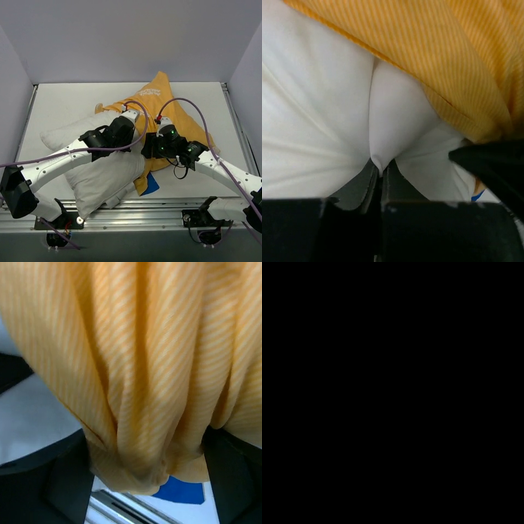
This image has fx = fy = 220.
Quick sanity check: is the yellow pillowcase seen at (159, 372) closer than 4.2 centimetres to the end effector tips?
No

